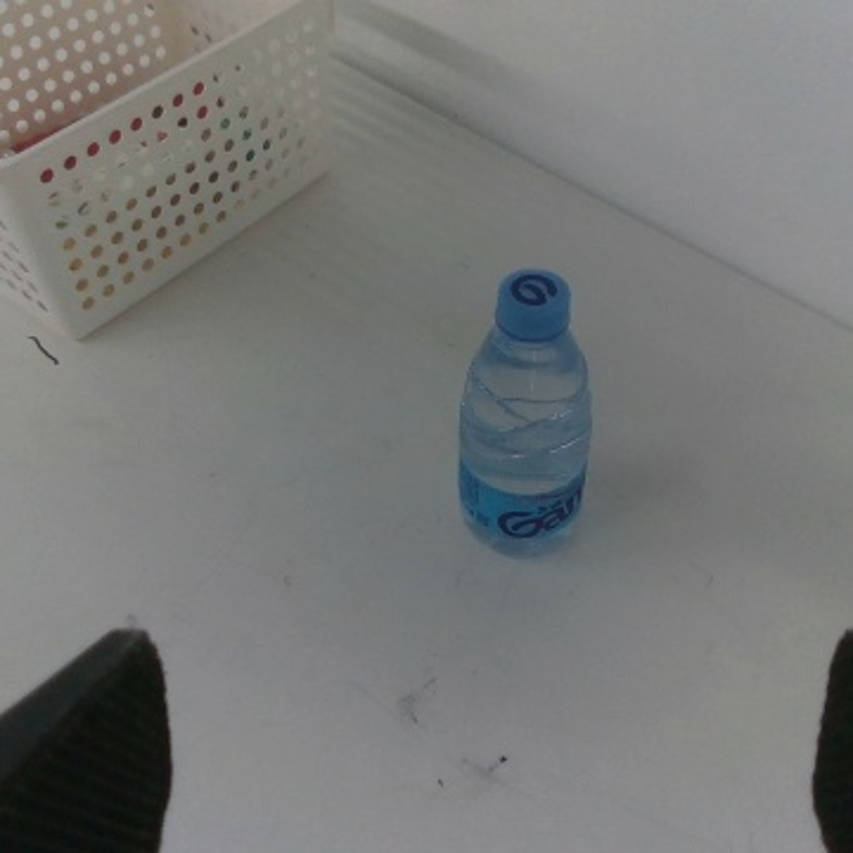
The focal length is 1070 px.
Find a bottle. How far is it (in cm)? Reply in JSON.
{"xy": [524, 406], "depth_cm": 47.7}
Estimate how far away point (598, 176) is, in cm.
74.7
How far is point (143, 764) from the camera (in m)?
0.111
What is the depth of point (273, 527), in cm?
57.0
